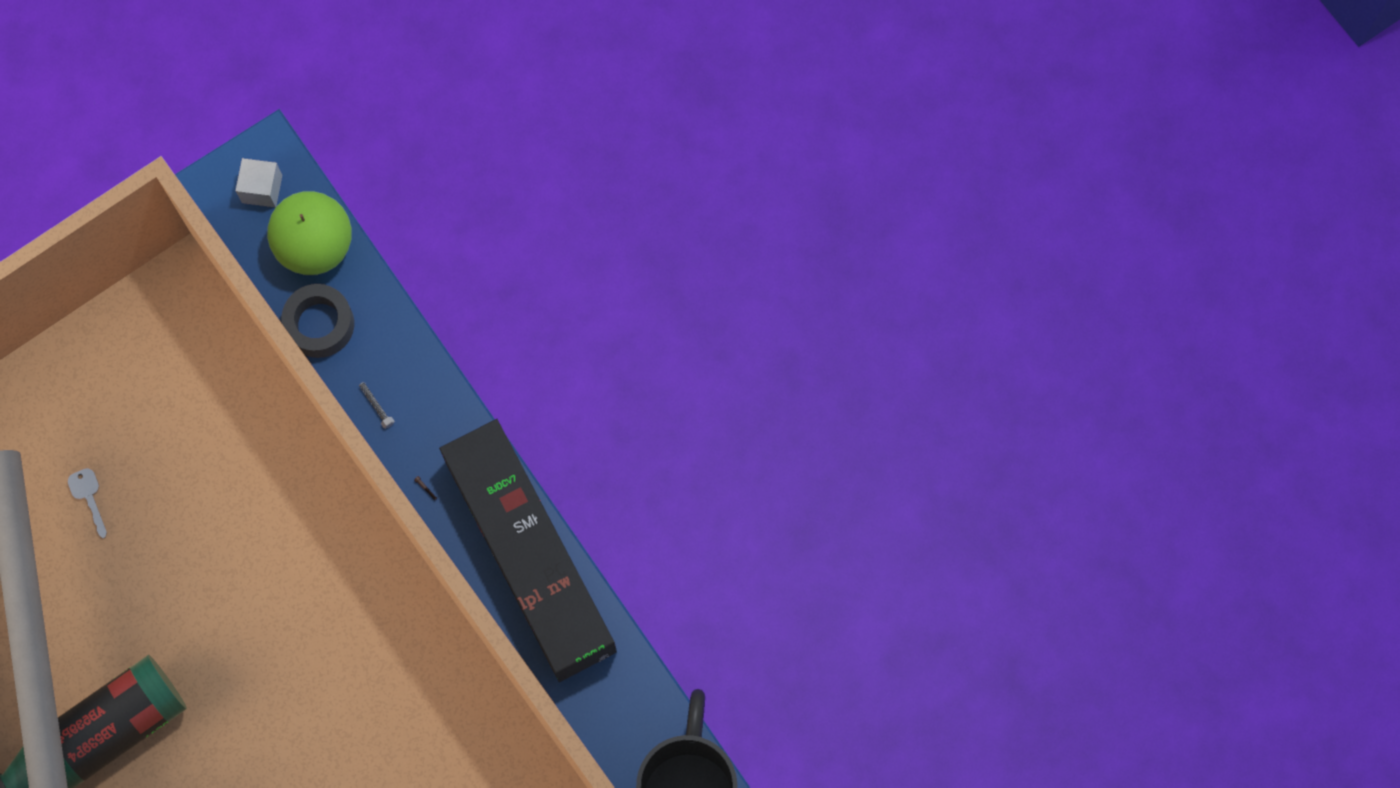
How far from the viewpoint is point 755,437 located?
2.653 meters

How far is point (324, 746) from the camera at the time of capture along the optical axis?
173.2cm

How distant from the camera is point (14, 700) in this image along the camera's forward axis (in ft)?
5.716

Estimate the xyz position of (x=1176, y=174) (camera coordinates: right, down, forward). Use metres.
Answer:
(0.523, -0.241, 2.730)

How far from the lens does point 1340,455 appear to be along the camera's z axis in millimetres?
2642

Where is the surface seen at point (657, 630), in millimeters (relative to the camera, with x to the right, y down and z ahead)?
(-44, 247, 2597)

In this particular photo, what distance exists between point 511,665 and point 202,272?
411 mm

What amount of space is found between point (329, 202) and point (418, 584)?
0.283 metres

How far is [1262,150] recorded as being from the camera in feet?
8.979

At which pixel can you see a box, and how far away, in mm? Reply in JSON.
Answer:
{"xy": [528, 550], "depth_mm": 1728}

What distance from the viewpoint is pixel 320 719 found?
1.737 meters

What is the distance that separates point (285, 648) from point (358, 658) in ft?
0.171

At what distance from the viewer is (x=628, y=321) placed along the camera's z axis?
2.689 m

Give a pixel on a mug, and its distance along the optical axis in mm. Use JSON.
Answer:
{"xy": [688, 757], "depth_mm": 1727}

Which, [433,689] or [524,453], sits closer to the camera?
[433,689]

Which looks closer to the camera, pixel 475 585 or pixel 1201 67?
pixel 475 585

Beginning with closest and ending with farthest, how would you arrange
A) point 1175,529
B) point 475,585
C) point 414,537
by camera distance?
1. point 414,537
2. point 475,585
3. point 1175,529

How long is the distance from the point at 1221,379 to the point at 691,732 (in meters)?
1.174

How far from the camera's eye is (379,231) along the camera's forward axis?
2719 millimetres
